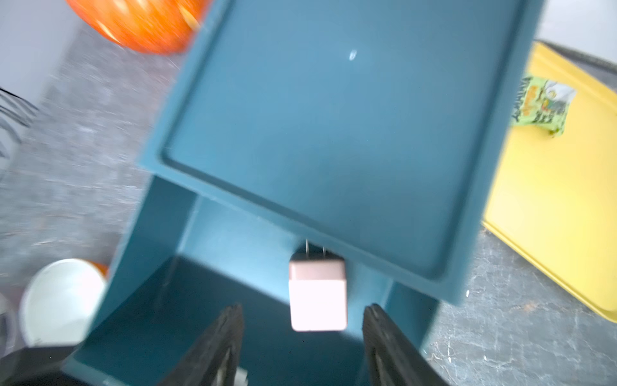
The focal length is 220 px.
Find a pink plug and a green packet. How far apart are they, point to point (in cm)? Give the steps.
Pink plug: at (317, 301), depth ≈ 14.8 cm
Green packet: at (540, 107), depth ≈ 32.4 cm
Offset across the image ≈ 39.7 cm
Depth offset = 32.4 - 14.8 = 17.6 cm
Total distance = sqrt(offset across the image^2 + depth offset^2) = sqrt(39.7^2 + 17.6^2) = 43.4 cm
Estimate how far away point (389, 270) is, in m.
0.106
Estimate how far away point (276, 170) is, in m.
0.116
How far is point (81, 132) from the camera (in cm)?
36.6
